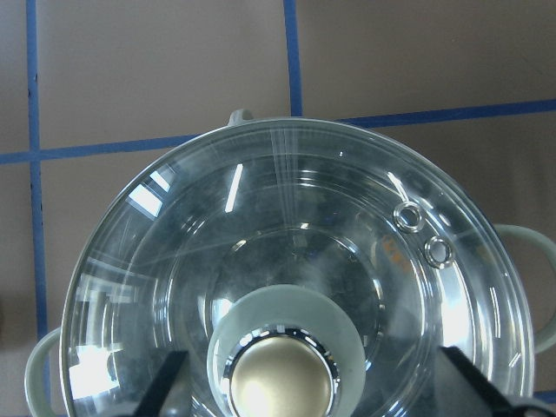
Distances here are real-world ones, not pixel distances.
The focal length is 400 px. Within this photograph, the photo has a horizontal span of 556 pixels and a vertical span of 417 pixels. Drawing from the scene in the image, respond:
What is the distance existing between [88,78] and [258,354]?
32.5 cm

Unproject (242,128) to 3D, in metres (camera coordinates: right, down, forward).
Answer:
(-0.022, -0.041, 0.213)

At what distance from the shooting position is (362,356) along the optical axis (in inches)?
6.87

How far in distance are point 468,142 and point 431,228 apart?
0.487 ft

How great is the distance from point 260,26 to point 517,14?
0.219 metres

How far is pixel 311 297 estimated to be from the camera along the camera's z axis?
0.173 metres

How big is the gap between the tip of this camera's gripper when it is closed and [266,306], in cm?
2.7

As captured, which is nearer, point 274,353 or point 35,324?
point 274,353

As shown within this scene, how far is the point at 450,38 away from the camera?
0.341 m

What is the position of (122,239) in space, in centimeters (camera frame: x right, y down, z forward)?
(-9.1, 1.9, 22.5)

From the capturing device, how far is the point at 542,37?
1.097ft

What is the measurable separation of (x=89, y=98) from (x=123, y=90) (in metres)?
0.033

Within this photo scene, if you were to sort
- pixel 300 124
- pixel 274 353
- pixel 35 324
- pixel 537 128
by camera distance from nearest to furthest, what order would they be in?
1. pixel 274 353
2. pixel 300 124
3. pixel 537 128
4. pixel 35 324

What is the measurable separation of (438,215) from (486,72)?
0.190 meters

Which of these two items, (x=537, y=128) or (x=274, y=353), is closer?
(x=274, y=353)

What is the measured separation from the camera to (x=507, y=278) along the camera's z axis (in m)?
0.201

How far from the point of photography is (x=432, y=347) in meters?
0.245

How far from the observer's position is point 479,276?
0.209 meters

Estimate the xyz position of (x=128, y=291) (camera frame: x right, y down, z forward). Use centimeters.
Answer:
(-9.1, 5.1, 23.6)

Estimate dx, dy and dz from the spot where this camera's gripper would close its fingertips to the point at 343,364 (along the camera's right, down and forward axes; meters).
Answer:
(0.014, 0.005, 0.004)

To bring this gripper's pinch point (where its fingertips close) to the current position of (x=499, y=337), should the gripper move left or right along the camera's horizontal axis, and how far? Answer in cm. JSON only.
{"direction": "right", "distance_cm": 10.0}

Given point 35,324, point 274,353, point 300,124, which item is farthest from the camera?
point 35,324

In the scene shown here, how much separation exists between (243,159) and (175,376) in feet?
0.437

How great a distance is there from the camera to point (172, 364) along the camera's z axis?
0.429ft

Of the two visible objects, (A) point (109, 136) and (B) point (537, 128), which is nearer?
(B) point (537, 128)

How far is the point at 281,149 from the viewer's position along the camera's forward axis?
0.740ft

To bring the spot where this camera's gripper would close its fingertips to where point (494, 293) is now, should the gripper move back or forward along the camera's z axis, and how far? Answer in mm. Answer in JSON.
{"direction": "forward", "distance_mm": 46}
